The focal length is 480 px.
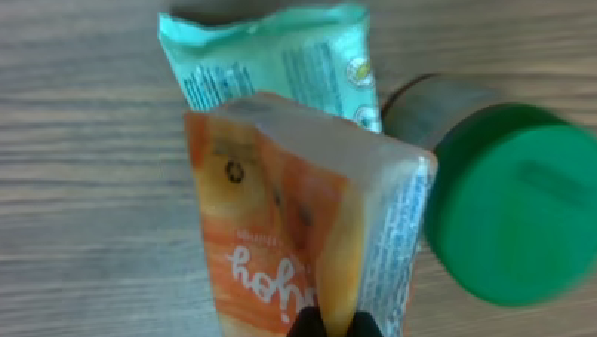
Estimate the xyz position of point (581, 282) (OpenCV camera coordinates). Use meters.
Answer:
(0.166, 0.067, 0.268)

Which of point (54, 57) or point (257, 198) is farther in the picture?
point (54, 57)

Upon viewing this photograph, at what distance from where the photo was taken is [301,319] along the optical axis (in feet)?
0.288

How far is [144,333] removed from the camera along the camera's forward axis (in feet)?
0.802

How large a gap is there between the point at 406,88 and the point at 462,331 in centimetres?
14.9

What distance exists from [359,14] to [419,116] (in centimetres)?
4.4

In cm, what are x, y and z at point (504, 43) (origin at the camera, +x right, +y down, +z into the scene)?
(9.4, -5.7, 21.1)

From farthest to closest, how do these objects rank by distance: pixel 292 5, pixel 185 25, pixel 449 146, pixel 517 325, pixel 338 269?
pixel 517 325
pixel 292 5
pixel 185 25
pixel 449 146
pixel 338 269

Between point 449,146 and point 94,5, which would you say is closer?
point 449,146

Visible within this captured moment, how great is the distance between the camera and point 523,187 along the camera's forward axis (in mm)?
140

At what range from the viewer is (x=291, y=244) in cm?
10.4

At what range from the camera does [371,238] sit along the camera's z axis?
92mm

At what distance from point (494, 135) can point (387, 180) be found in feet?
0.205

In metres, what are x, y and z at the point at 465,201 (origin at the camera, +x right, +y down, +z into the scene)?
(0.050, 0.010, 0.139)

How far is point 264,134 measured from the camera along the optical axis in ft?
0.348

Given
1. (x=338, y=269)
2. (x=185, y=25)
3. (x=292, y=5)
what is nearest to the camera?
(x=338, y=269)

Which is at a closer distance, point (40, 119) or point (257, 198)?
point (257, 198)

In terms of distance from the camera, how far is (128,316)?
240mm

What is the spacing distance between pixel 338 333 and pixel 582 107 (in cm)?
20.2

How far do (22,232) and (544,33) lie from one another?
24.9cm

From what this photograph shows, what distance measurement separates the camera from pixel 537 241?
147 mm

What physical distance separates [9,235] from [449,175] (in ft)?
0.615

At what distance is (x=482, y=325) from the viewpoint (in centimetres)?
27.0
